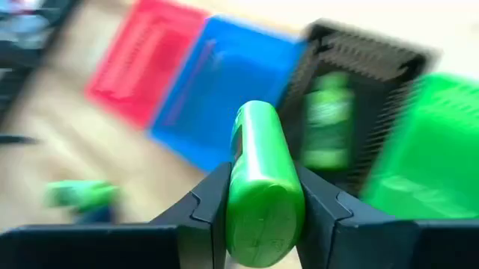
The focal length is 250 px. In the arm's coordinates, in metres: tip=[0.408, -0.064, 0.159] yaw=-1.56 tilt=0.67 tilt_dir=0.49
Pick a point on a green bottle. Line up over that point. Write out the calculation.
Green bottle: pixel (258, 187)
Going straight down, the gripper lands at: (262, 176)
Error right in the image ≈ 0.008 m
Error up in the image ≈ -0.006 m
Image right, in the arm's axes = (cos(yaw), sin(yaw)) = (cos(-1.56), sin(-1.56)) = (0.011, -1.000)
Image up, in the arm's axes = (-sin(yaw), cos(yaw)) = (1.000, 0.011)
Move = error right * image right + error up * image up = 0.008 * (0.011, -1.000) + (-0.006) * (1.000, 0.011) = (-0.006, -0.008) m
Target = tip + move = (0.408, -0.064) + (-0.006, -0.008) = (0.402, -0.072) m
Length of the move = sqrt((-0.006)^2 + (-0.008)^2) = 0.010 m
Lined up to begin with (within 0.02 m)? 0.010 < 0.02, so yes
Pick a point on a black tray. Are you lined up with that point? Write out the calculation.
Black tray: pixel (352, 60)
Going straight down, the gripper lands at: (262, 176)
Error right in the image ≈ 0.058 m
Error up in the image ≈ 0.124 m
Image right, in the arm's axes = (cos(yaw), sin(yaw)) = (cos(-1.56), sin(-1.56)) = (0.011, -1.000)
Image up, in the arm's axes = (-sin(yaw), cos(yaw)) = (1.000, 0.011)
Move = error right * image right + error up * image up = 0.058 * (0.011, -1.000) + 0.124 * (1.000, 0.011) = (0.125, -0.057) m
Target = tip + move = (0.408, -0.064) + (0.125, -0.057) = (0.533, -0.121) m
Length of the move = sqrt(0.125^2 + (-0.057)^2) = 0.137 m
Lined up (within 0.02 m)? 0.137 >= 0.02, so no
